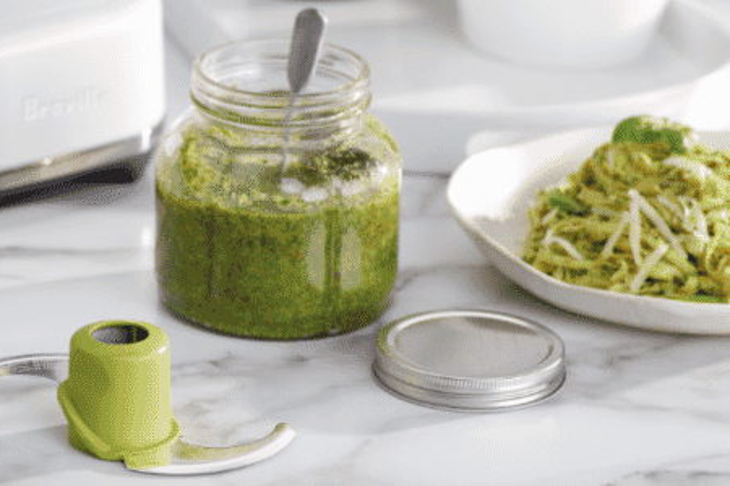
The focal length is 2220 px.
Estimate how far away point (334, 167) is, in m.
1.067
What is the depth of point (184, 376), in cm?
106.2
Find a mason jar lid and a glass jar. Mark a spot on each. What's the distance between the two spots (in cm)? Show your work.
Mason jar lid: pixel (469, 360), depth ≈ 105.2 cm
Glass jar: pixel (276, 208), depth ≈ 106.0 cm
Difference across the image ≈ 11.6 cm
Depth difference = 106.0 − 105.2 = 0.8 cm
Straight-line distance = √(difference across the image² + depth difference²) = √(11.6² + 0.8²) = 11.6 cm
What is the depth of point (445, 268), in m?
1.204
